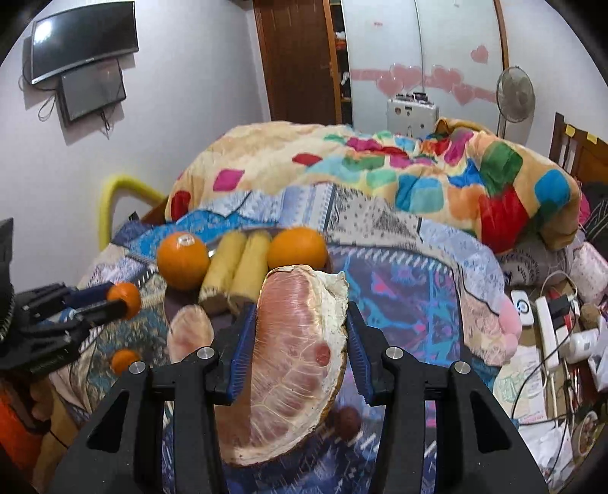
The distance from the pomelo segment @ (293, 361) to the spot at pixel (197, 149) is 1.92 meters.
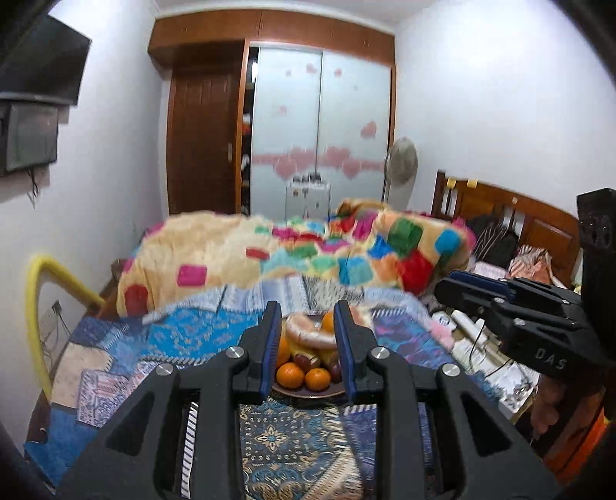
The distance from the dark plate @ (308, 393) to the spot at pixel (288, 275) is 0.39 meters.
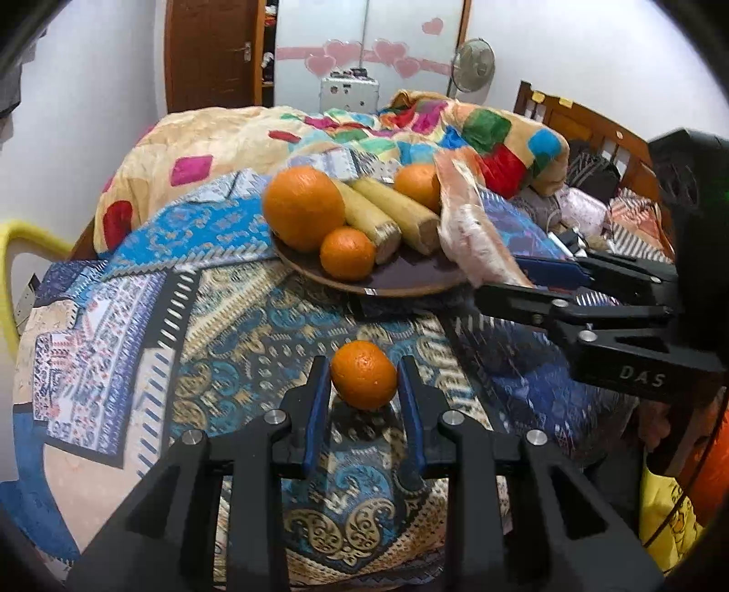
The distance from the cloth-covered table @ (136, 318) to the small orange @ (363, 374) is 0.18 meters.
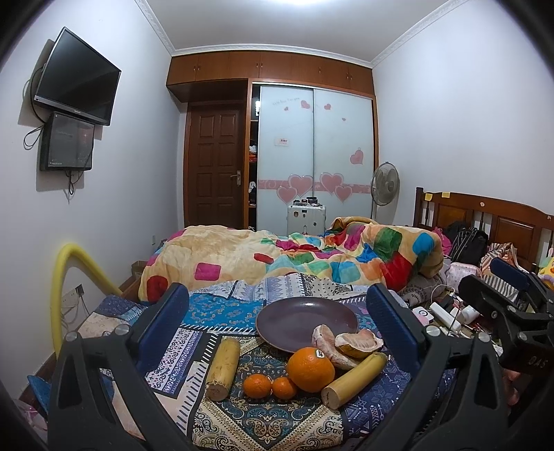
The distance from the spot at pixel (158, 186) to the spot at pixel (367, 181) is 2.42 meters.
